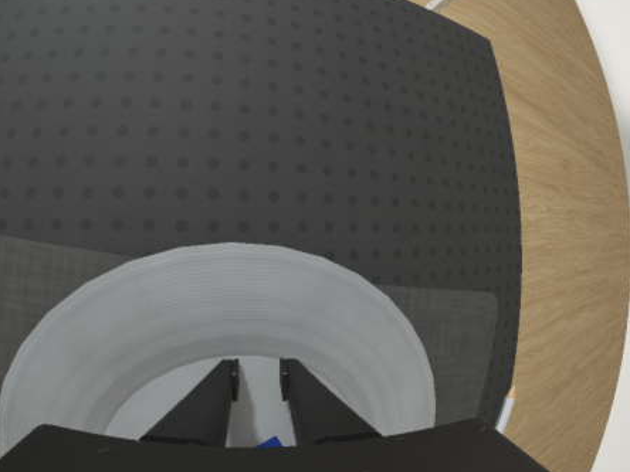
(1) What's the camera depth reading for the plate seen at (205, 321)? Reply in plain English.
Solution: Maybe 14.6 centimetres.
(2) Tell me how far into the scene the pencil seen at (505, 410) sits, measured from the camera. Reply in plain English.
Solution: 25.2 centimetres, roughly.
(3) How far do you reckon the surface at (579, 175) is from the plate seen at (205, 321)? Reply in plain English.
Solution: Around 285.9 centimetres.
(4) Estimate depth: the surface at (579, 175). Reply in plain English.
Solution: I'd say 204.8 centimetres.
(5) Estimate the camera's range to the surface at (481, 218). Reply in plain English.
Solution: Maybe 24.4 centimetres.
